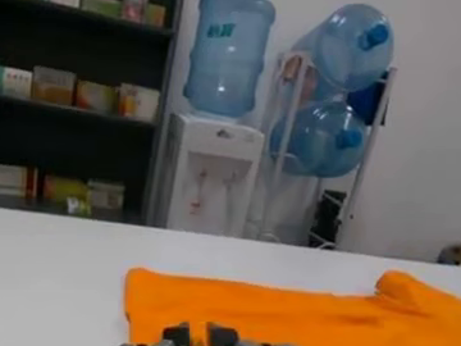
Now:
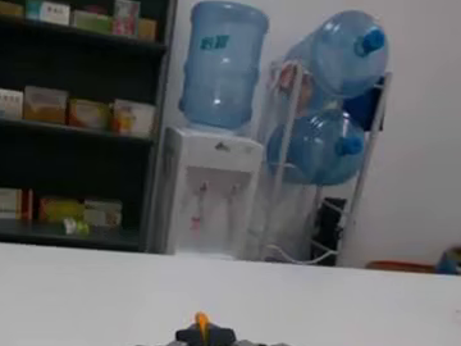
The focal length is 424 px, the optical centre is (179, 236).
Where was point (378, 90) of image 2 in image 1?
[381, 85]
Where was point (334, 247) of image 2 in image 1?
[332, 240]
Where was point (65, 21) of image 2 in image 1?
[76, 3]
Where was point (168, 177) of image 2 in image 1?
[170, 162]
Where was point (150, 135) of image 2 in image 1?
[154, 119]
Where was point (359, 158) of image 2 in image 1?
[359, 151]
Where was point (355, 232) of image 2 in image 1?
[353, 226]
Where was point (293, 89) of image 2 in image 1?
[297, 80]
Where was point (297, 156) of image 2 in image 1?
[298, 147]
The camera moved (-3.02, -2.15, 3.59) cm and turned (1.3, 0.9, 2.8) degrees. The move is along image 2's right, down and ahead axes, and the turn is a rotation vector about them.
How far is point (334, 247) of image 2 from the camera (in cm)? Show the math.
In image 1: (332, 240)
Lens distortion: small
Without the rotation = (332, 240) rotated by (-1.3, -0.9, -2.8) degrees = (325, 242)
Parallax in x = 325 − 334 = -9 px, too small to triangulate
Depth ≈ 182.4 cm
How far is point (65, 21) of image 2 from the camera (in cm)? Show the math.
In image 1: (76, 3)
Lens distortion: small
Without the rotation = (76, 3) rotated by (-1.3, -0.9, -2.8) degrees = (59, 20)
Parallax in x = 59 − 65 = -6 px, too small to triangulate
Depth ≈ 139.0 cm
